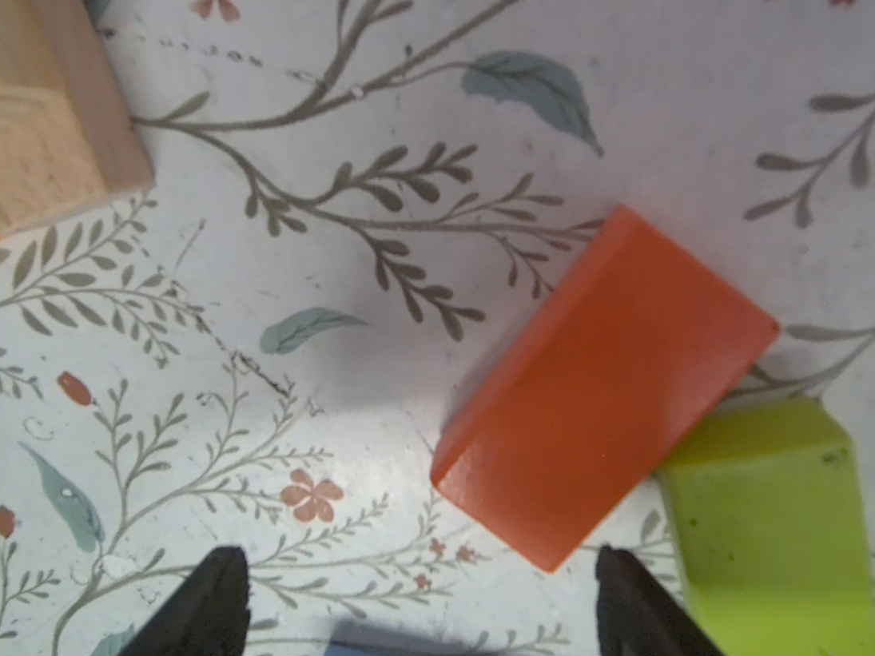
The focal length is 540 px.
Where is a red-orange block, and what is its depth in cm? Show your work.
Location: (643, 339)
Edges: (494, 532), (703, 264)
Span in the image = sqrt((703 - 494)**2 + (532 - 264)**2) = 340 px
Physical span ~ 5.9 cm
Distance = focal length * physical span / span in the image = 540 * 5.9 / 340 = 9.4 cm
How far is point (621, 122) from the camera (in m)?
0.095
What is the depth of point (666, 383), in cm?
9.0
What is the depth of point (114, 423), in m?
0.131
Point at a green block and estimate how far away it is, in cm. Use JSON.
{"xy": [760, 475], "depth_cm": 9.1}
